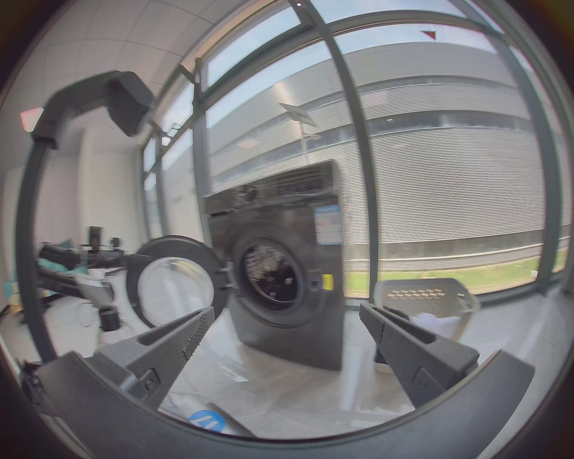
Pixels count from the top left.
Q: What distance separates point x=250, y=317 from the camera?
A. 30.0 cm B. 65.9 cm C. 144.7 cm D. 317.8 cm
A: B
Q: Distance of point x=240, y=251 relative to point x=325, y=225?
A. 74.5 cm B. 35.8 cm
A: B
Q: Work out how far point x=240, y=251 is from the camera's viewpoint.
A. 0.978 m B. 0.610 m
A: B
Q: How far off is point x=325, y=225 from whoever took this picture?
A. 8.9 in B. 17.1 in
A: B
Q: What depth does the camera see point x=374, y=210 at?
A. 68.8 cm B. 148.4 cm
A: A
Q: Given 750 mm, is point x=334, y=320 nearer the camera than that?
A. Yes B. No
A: A
